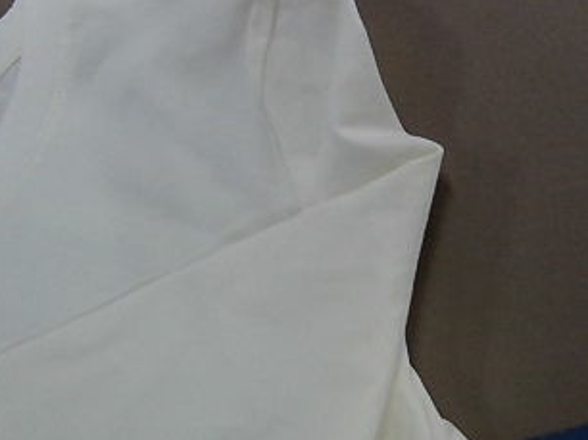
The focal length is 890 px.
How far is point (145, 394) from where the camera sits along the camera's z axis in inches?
14.23

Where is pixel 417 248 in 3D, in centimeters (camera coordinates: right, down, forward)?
(4.4, 1.0, 31.4)

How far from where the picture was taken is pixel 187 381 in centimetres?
35.3

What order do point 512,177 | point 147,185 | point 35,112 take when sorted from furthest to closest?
point 35,112 → point 147,185 → point 512,177

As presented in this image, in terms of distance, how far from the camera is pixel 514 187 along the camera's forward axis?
12.36 inches

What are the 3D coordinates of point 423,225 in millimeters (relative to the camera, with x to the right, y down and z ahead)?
(46, 2, 314)

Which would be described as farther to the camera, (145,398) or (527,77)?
(145,398)

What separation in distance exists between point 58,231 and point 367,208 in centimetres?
14.7

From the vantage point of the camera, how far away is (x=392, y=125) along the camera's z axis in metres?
0.33

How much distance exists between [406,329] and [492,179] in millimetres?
63

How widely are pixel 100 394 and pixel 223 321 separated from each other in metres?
0.07

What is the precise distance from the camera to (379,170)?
0.32 m

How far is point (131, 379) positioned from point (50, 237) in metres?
0.07

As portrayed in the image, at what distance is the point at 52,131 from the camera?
39.7cm

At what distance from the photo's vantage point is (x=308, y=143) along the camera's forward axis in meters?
0.34

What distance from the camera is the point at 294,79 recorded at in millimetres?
347

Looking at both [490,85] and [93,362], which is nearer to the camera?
[490,85]

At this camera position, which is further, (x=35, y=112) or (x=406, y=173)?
(x=35, y=112)

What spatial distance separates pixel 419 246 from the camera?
316 mm

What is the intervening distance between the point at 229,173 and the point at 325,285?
0.06 meters

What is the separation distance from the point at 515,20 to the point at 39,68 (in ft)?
0.70

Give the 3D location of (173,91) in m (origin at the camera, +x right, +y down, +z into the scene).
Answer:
(-0.051, -0.054, 0.372)

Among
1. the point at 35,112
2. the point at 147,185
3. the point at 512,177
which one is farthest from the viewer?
the point at 35,112
